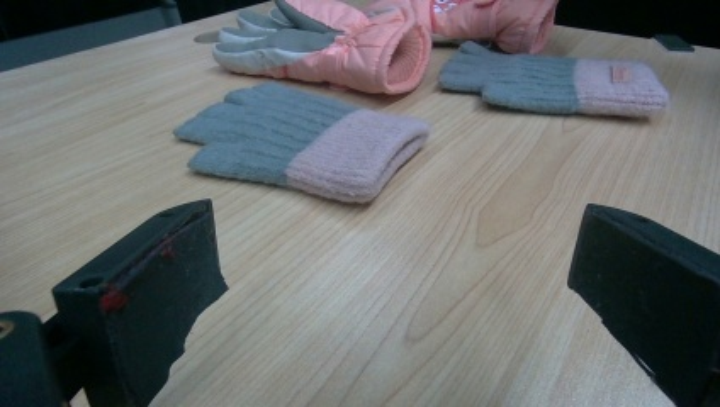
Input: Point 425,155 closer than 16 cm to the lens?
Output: No.
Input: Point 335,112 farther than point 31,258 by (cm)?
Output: 7.5 cm.
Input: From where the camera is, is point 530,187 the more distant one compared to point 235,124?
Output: No.
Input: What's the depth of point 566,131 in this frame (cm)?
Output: 24.5 cm.
